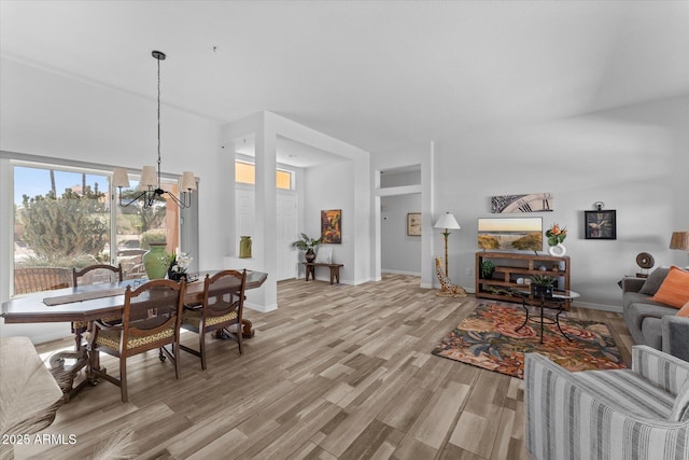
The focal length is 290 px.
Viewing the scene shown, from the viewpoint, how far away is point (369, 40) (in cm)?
282

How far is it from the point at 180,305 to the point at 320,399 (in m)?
1.36

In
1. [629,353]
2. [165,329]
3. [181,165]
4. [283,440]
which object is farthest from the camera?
[181,165]

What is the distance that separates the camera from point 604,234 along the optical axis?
4559mm

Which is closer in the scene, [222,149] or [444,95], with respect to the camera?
[444,95]

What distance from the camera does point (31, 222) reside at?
3.32 meters

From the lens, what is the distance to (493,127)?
17.7ft

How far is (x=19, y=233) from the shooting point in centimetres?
324

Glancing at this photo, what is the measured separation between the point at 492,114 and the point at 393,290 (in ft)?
12.0

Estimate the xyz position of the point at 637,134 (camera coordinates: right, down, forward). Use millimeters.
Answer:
(4385, -1432, 4344)

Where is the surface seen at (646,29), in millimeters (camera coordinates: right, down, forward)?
(2774, -1840, 2670)

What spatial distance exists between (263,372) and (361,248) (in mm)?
4463

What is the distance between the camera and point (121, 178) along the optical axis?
2773 mm

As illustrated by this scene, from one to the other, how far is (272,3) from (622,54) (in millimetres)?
3581

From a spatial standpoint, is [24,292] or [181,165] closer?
[24,292]

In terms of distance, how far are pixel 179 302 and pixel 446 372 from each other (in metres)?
2.38

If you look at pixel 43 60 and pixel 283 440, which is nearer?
pixel 283 440

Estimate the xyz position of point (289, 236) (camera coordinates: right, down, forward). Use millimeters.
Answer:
(-1385, 161, 7258)

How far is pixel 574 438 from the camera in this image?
4.10ft

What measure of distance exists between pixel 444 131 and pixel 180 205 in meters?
4.84

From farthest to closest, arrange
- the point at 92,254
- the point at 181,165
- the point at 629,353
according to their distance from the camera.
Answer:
the point at 181,165
the point at 92,254
the point at 629,353

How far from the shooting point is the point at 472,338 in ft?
11.0

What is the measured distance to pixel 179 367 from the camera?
2488 mm
